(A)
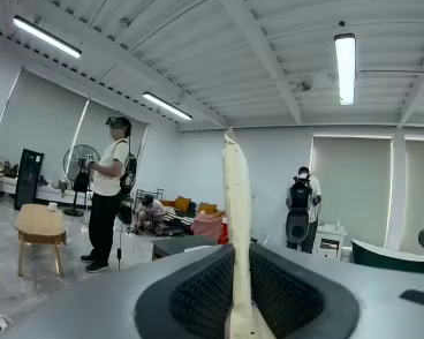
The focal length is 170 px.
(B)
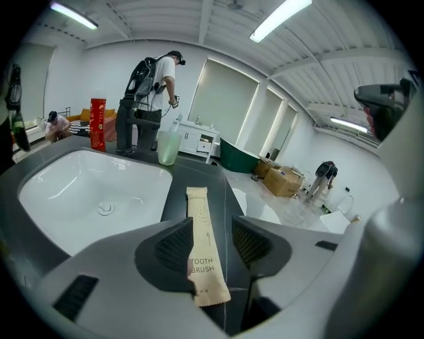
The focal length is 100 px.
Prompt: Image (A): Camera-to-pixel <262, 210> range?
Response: I'd say 11.5 feet.

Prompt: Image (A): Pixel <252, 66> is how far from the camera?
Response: Close to 7.1 feet.

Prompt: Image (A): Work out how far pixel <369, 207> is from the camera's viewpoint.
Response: About 7.7 feet from the camera.

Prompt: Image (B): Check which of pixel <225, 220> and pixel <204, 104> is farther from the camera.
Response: Pixel <204, 104> is the more distant one.

